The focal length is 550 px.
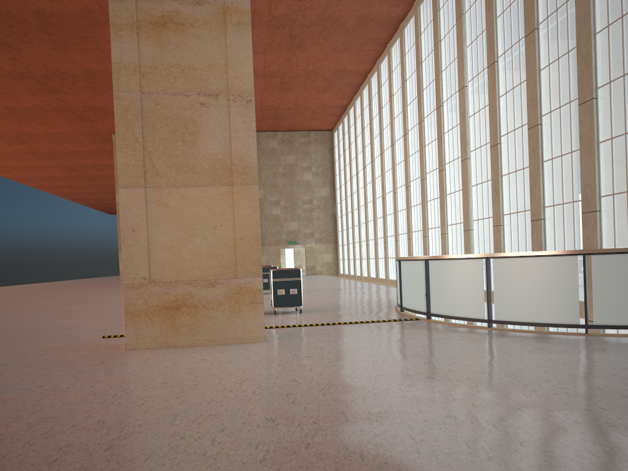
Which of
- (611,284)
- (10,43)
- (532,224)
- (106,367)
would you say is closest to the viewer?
(106,367)

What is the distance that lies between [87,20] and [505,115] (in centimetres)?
2656

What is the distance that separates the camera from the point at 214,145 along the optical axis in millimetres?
12382

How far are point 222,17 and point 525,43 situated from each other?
13.8 meters

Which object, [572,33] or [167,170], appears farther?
[572,33]

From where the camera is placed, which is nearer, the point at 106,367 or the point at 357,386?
the point at 357,386

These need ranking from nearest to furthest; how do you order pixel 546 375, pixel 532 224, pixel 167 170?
pixel 546 375 < pixel 167 170 < pixel 532 224

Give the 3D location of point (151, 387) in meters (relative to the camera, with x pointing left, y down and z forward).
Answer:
(2.43, 2.26, 8.11)

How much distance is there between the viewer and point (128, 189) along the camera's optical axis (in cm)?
1208

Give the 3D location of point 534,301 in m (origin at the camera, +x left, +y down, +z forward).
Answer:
(-4.84, 1.45, 12.00)

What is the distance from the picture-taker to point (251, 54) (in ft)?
41.2

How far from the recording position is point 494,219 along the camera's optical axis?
24409 mm

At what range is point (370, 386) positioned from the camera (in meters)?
7.54

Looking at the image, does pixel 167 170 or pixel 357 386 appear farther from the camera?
pixel 167 170

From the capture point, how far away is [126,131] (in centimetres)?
1214

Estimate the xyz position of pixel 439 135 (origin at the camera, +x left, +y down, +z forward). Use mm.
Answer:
(-6987, -5510, 31030)

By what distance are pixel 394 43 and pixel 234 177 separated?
31206 mm

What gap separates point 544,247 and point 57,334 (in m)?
16.7

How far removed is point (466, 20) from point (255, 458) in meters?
26.9

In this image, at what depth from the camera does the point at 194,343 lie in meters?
12.0

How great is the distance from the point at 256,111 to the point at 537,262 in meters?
49.2

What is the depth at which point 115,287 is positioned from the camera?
175 feet

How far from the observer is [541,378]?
7553 millimetres
